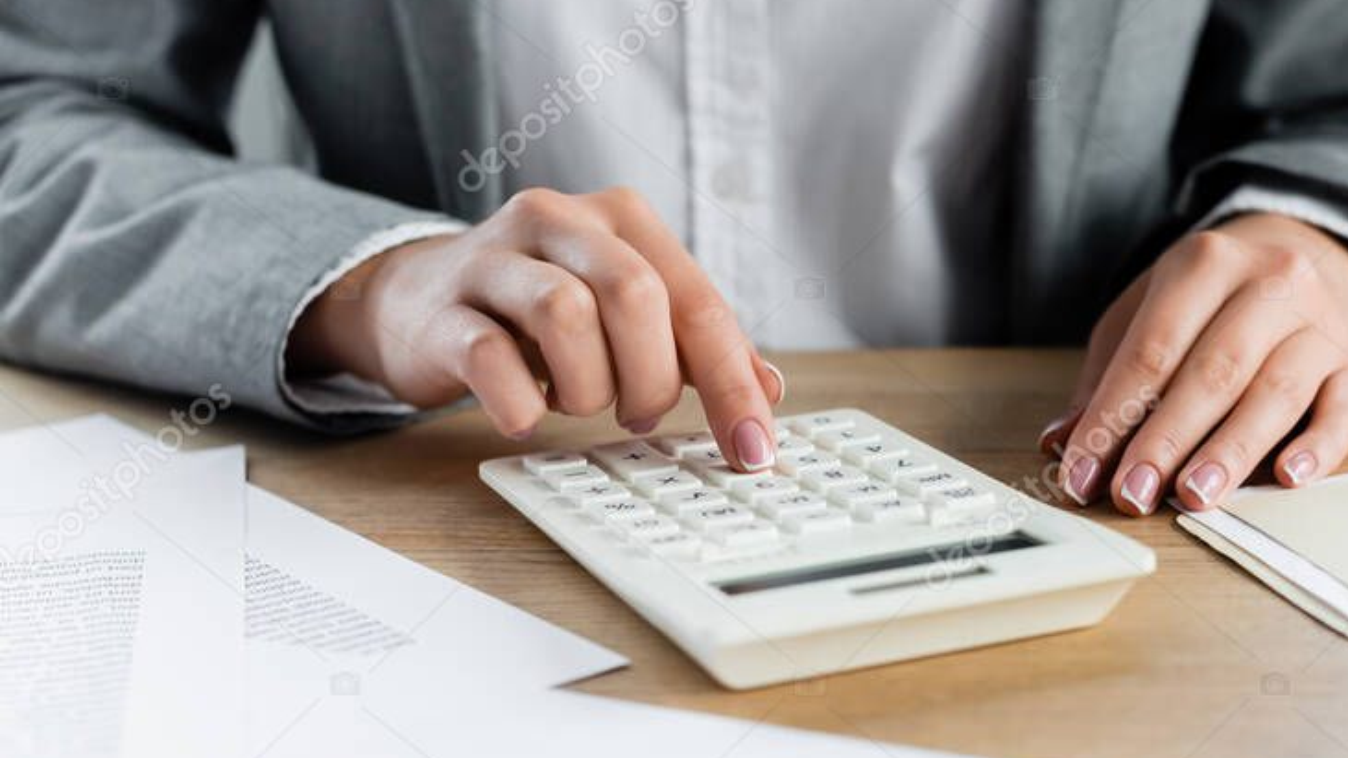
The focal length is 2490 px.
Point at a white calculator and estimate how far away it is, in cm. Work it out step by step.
Pixel: (819, 544)
Opposite edges: (480, 471), (1147, 572)
Span in pixels = √((1147 − 480)² + (572 − 471)²) = 675 px
Actual span ≈ 19.3 cm
Distance from the camera = focal length × actual span / span in pixels = 2490 × 19.3 / 675 = 71.2 cm
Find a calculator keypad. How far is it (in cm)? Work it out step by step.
Pixel: (760, 508)
Opposite edges: (550, 491), (994, 491)
Span in pixels = 994 − 550 = 444 px
Actual span ≈ 13.5 cm
Distance from the camera = focal length × actual span / span in pixels = 2490 × 13.5 / 444 = 75.7 cm
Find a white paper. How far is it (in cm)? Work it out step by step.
Pixel: (366, 616)
Opposite edges: (69, 436), (624, 664)
Span in pixels = √((624 − 69)² + (664 − 436)²) = 600 px
Actual span ≈ 17.0 cm
Distance from the camera = focal length × actual span / span in pixels = 2490 × 17.0 / 600 = 70.5 cm
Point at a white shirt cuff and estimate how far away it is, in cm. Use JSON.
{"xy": [1336, 225], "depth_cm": 98.3}
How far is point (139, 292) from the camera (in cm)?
88.7
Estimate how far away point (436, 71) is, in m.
1.069
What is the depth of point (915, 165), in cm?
115.1
